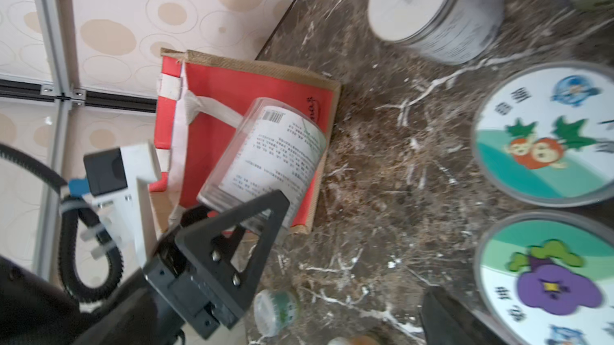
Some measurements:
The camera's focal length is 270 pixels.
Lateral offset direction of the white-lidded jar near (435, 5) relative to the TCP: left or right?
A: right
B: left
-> A
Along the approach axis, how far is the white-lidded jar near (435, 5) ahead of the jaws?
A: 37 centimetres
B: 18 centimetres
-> B
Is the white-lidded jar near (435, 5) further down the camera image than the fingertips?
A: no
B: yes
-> A
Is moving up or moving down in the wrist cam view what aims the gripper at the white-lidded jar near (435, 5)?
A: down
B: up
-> B
